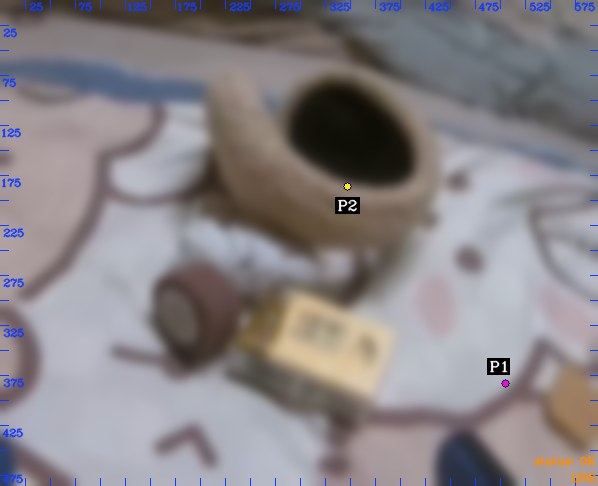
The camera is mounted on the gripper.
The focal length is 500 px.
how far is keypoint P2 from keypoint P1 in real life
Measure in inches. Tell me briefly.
It's about 5.8in.
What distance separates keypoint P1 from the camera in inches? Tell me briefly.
It's 10.8in away.
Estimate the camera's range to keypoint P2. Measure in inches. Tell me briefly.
10.5in or so.
